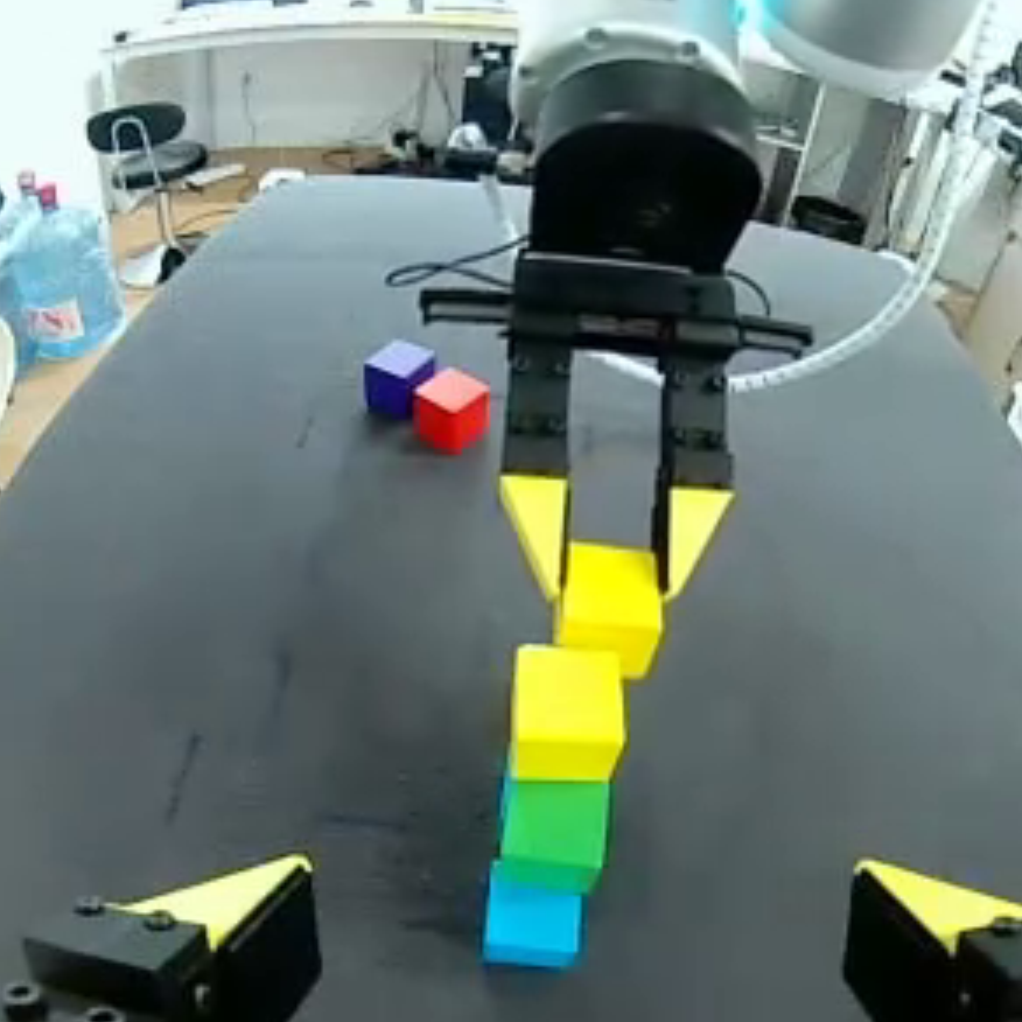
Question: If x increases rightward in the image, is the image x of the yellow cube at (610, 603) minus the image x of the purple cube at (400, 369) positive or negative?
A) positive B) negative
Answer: A

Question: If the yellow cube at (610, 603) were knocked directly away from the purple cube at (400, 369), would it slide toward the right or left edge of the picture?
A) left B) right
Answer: B

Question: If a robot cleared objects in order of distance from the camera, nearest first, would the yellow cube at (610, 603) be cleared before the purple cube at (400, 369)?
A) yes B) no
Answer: A

